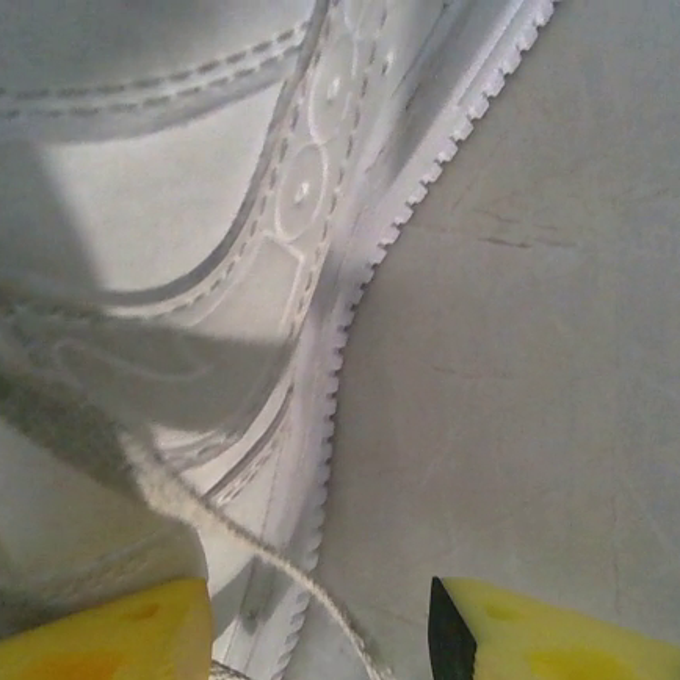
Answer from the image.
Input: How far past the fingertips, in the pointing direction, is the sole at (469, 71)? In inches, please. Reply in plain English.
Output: About 2.6 inches along the axis.
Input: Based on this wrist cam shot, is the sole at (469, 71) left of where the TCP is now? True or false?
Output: false
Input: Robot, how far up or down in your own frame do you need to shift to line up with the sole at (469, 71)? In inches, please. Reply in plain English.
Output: Looks like 2.9 inches up.
